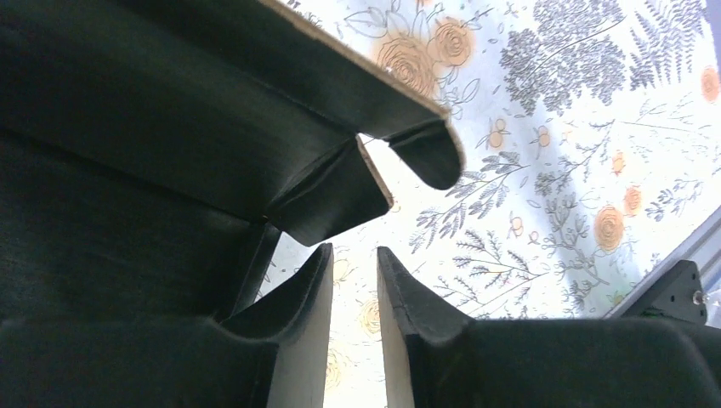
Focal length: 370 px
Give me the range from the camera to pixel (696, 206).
Depth: 36.0 centimeters.

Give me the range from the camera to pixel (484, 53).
Depth: 23.7 centimeters.

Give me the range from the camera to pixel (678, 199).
Depth: 34.6 centimeters.

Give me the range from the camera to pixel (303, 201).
Depth: 11.9 centimeters.

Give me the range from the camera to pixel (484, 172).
Depth: 23.9 centimeters.

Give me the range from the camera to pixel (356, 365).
Depth: 20.1 centimeters.

